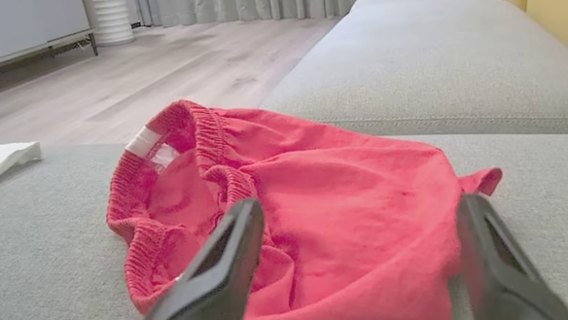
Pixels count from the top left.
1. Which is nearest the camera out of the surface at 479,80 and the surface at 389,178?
Going with the surface at 389,178.
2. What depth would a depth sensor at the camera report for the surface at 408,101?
Estimated at 655 mm.
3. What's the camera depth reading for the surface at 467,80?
About 673 mm from the camera.
